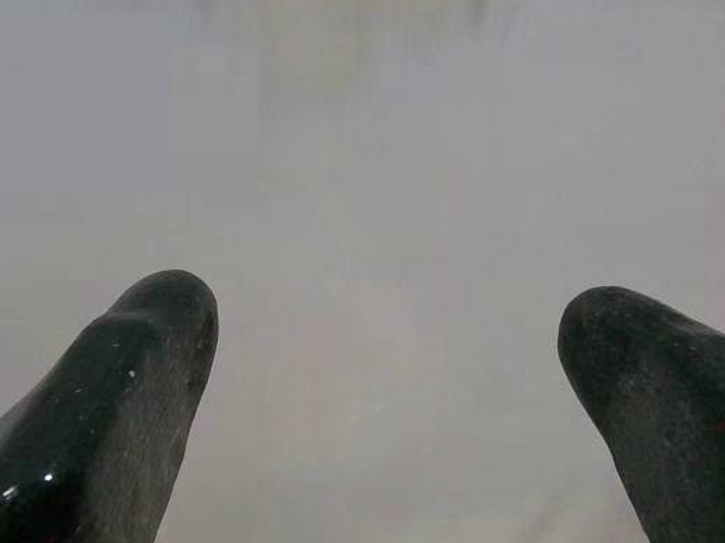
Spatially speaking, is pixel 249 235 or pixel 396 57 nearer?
pixel 396 57

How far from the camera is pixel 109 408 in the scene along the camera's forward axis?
0.201ft

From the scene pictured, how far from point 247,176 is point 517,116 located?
9.6cm

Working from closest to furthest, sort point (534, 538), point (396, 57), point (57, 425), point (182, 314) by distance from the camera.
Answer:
point (57, 425)
point (182, 314)
point (396, 57)
point (534, 538)

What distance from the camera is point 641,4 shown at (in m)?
0.181

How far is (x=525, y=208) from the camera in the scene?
22.2cm

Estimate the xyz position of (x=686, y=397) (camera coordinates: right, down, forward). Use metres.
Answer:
(0.039, 0.015, 0.070)

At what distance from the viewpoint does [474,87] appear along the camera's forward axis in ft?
0.618

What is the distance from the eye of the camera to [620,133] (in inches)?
8.24

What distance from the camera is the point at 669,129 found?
212mm

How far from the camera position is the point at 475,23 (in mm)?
175

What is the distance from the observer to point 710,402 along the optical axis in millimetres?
66

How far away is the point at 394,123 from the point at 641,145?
0.098 metres

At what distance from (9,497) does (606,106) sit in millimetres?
207

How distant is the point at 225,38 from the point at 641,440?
0.148 metres

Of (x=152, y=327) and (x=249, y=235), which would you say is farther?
(x=249, y=235)

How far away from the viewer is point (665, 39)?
190 mm

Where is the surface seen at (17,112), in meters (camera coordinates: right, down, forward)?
(-0.103, -0.048, 0.166)

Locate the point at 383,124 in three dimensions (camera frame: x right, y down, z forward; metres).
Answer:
(0.007, -0.050, 0.190)

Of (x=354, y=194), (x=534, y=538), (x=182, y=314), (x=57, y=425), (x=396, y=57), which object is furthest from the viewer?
(x=534, y=538)

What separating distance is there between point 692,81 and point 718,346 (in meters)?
0.166

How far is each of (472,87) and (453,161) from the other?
1.07 inches

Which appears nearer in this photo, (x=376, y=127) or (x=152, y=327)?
(x=152, y=327)
